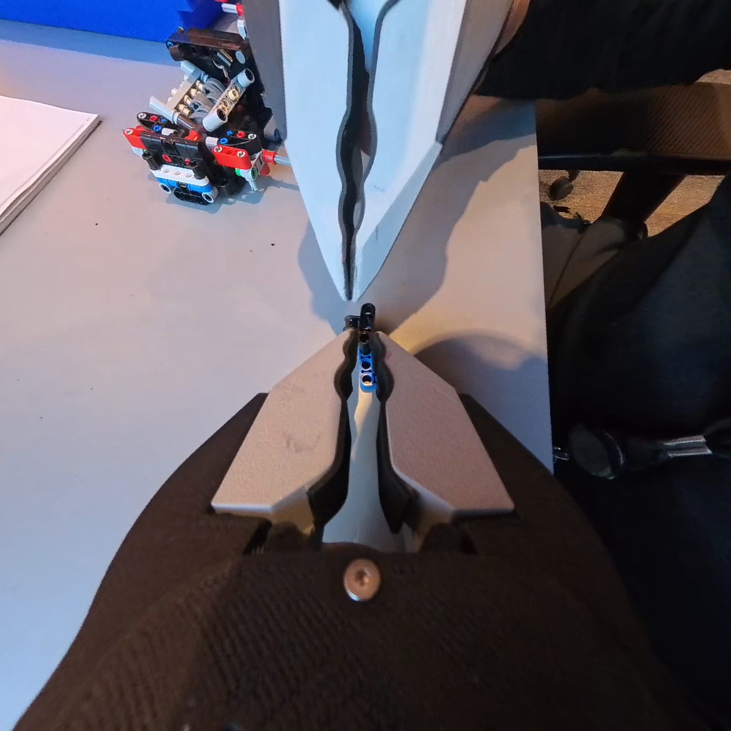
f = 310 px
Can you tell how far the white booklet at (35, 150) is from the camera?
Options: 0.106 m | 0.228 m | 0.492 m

0.228 m

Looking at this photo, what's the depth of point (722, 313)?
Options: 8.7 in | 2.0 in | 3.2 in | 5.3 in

5.3 in

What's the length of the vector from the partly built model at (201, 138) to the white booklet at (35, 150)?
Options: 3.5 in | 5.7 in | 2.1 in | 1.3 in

5.7 in

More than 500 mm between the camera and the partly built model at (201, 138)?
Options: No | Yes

No

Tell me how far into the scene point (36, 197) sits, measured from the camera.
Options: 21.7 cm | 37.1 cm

21.7 cm

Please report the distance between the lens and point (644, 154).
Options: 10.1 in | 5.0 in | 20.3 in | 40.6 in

10.1 in

